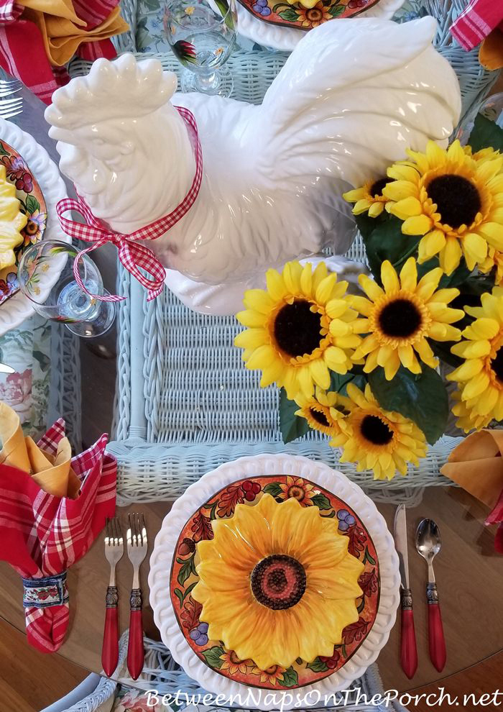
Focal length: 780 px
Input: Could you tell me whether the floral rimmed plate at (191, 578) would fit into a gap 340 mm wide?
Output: yes
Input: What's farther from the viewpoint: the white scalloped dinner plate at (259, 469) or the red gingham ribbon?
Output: the white scalloped dinner plate
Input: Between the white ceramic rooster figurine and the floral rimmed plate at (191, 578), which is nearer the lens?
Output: the white ceramic rooster figurine
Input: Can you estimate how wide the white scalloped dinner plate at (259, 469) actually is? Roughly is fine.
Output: approximately 289 mm
